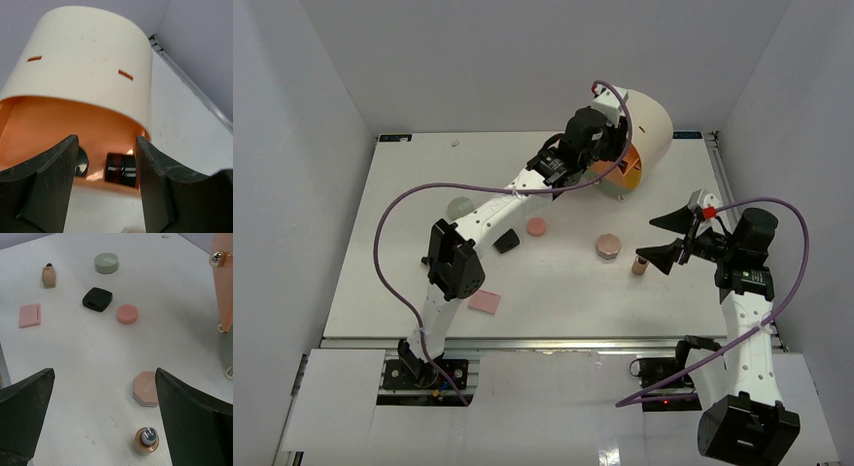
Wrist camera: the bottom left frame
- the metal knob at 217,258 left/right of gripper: right
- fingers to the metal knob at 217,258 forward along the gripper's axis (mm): 200
